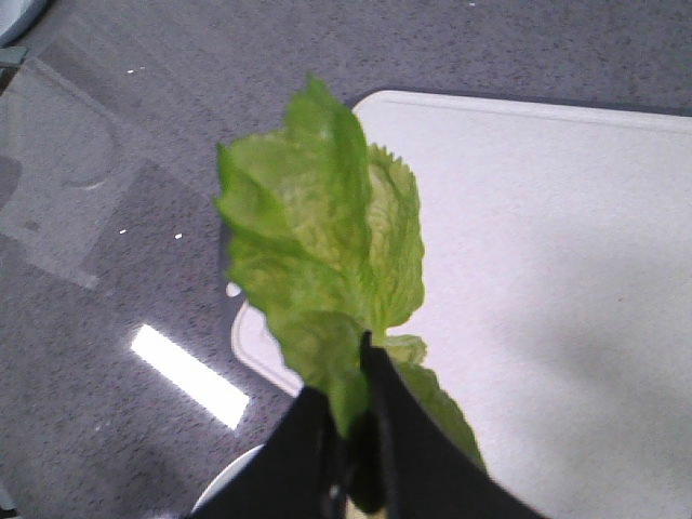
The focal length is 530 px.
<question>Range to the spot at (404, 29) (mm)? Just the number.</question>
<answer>444</answer>
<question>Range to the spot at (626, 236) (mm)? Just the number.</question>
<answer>270</answer>
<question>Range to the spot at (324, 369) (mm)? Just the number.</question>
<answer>100</answer>
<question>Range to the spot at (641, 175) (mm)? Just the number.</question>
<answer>280</answer>
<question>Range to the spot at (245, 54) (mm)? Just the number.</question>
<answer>559</answer>
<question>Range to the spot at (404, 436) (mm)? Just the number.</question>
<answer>79</answer>
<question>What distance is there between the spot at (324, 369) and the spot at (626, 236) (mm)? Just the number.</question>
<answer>226</answer>
